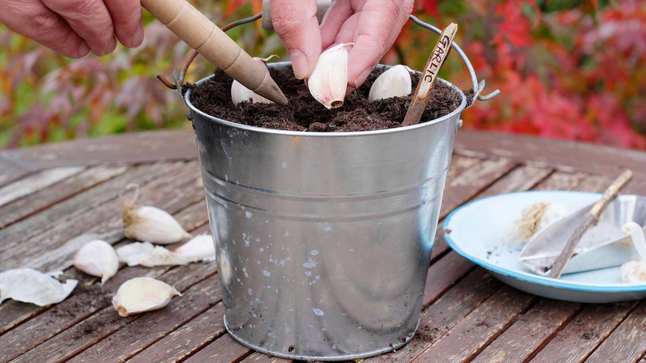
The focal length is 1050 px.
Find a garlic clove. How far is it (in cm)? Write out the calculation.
Pixel: (142, 296)
Edges: (112, 301), (176, 290)
Size in pixels = √((176 - 112)² + (301 - 290)²) = 65 px
Real size ≈ 3.9 cm
Depth = focal length · real size / size in pixels = 1050 · 3.9 / 65 = 63.0 cm
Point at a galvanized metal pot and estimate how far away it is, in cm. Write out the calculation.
Pixel: (324, 231)
Edges: (272, 353), (381, 66)
Size in pixels = √((381 - 272)² + (353 - 66)²) = 307 px
Real size ≈ 16.6 cm
Depth = focal length · real size / size in pixels = 1050 · 16.6 / 307 = 56.8 cm
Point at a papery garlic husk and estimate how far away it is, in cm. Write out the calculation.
Pixel: (167, 256)
Edges: (119, 256), (214, 250)
Size in pixels = √((214 - 119)² + (256 - 250)²) = 95 px
Real size ≈ 6.2 cm
Depth = focal length · real size / size in pixels = 1050 · 6.2 / 95 = 68.5 cm
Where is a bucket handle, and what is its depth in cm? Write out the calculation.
Pixel: (413, 18)
Edges: (157, 75), (498, 91)
Size in pixels = √((498 - 157)² + (91 - 75)²) = 341 px
Real size ≈ 19.4 cm
Depth = focal length · real size / size in pixels = 1050 · 19.4 / 341 = 59.7 cm
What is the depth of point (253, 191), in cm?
55.6
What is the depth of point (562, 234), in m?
0.661
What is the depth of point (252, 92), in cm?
59.2
